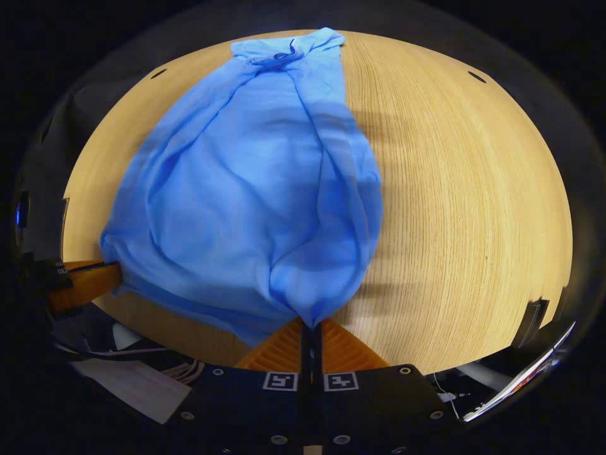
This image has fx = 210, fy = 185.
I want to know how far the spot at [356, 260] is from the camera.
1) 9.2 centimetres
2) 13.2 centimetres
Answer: 2
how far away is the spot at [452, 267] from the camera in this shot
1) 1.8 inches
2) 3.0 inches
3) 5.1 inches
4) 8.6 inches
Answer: 3
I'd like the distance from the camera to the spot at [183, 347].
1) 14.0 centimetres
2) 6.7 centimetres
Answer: 1
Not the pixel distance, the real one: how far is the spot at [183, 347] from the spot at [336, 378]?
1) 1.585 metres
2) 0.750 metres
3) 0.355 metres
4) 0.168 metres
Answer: 4
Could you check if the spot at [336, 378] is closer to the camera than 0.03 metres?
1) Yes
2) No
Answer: 2
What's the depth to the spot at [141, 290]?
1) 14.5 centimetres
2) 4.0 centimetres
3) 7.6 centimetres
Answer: 1
